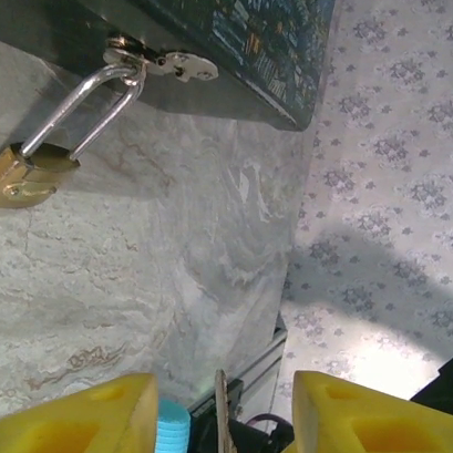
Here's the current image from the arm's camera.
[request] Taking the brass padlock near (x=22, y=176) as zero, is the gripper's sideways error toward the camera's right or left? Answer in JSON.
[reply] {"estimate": "right"}
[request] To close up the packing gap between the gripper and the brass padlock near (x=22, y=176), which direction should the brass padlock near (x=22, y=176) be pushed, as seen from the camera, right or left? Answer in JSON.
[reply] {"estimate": "right"}
